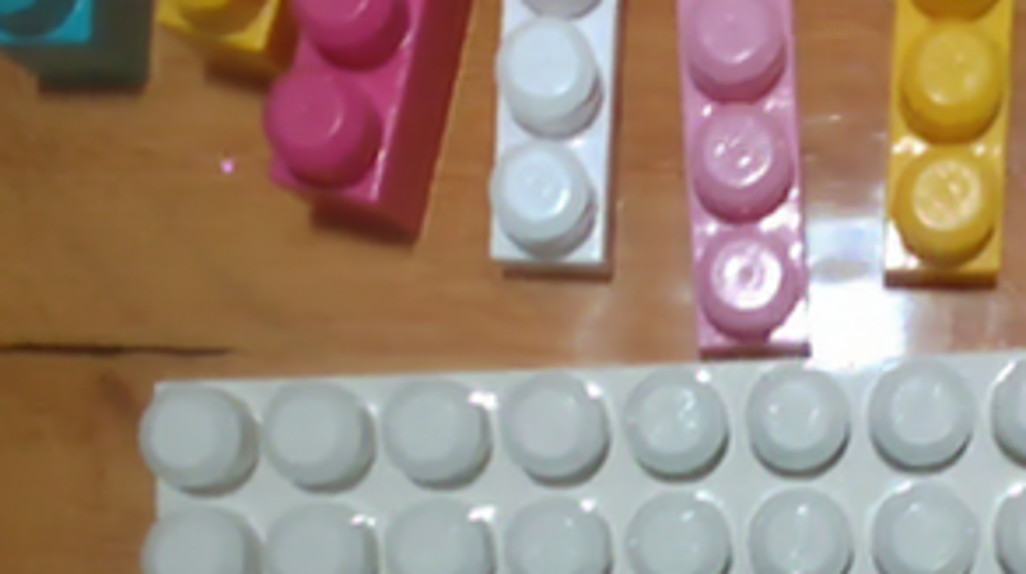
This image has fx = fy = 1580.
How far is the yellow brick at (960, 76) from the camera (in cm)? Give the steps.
Actual size ≈ 2.9 cm
Edge pixels: (895, 73), (1010, 79)
Size in pixels = √((1010 - 895)² + (79 - 73)²) = 115 px
Depth = focal length · actual size / size in pixels = 1580 · 2.9 / 115 = 39.8 cm
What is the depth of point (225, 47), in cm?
42.4
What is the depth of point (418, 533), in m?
0.412
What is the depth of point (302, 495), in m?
0.423
